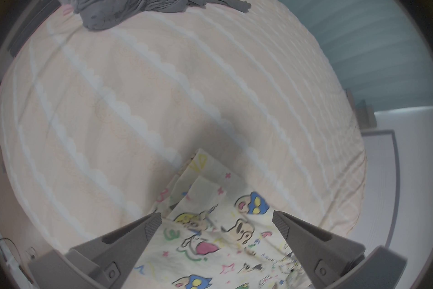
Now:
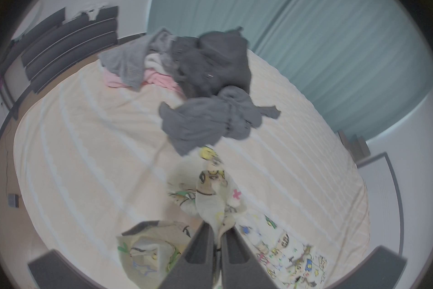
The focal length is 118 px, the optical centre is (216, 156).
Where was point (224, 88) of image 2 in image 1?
out of view
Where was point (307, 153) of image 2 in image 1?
[291, 60]
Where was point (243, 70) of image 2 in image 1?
out of view
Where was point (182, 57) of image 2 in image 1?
out of view
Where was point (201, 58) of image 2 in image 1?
out of view
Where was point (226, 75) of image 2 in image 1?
out of view
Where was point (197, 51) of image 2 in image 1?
out of view
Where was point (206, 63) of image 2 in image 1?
out of view
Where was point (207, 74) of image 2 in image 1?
out of view
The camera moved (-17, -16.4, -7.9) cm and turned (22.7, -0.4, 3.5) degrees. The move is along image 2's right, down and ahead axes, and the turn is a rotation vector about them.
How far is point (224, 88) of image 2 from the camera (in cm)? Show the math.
Same point in image 1: out of view, so can't triangulate
Depth ~ 24.3 cm
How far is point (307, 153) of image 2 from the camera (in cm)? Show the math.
Same point in image 1: (291, 60)
Lens distortion: too large to triangulate
Depth ~ 41.5 cm
